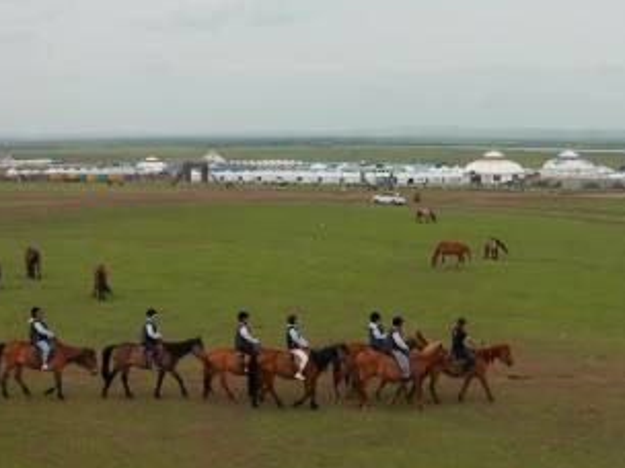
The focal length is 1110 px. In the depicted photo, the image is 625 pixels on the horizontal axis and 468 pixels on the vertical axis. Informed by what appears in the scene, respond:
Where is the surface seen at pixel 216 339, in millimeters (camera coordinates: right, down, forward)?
(-2098, 2351, 24804)

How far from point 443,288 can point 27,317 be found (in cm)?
1219

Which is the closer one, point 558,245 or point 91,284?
point 91,284

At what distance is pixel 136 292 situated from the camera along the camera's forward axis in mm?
32453

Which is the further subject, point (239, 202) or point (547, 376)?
point (239, 202)

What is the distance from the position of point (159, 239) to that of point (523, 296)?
2176 cm

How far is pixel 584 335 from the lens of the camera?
2547 cm

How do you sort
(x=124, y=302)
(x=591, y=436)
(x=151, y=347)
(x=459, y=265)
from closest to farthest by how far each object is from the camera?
(x=591, y=436) → (x=151, y=347) → (x=124, y=302) → (x=459, y=265)

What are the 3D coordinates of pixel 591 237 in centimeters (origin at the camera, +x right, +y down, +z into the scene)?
(1340, 13, 5247)

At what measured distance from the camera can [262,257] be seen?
136 ft

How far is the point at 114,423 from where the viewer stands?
17858 mm

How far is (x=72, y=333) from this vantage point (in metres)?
25.8

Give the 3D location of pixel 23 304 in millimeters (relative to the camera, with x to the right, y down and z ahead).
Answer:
(-7597, 1895, 30187)

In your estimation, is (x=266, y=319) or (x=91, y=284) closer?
(x=266, y=319)

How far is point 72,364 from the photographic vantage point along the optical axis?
22.2 meters

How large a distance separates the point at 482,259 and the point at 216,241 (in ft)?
40.9

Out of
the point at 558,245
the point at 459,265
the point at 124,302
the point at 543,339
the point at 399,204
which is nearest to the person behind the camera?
the point at 543,339

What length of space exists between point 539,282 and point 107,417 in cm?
1998

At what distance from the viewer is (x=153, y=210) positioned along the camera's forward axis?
68619 millimetres

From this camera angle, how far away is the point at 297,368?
1889 cm

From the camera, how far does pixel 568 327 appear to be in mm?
26667

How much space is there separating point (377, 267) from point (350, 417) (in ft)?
68.1

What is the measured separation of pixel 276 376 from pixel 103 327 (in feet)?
25.6
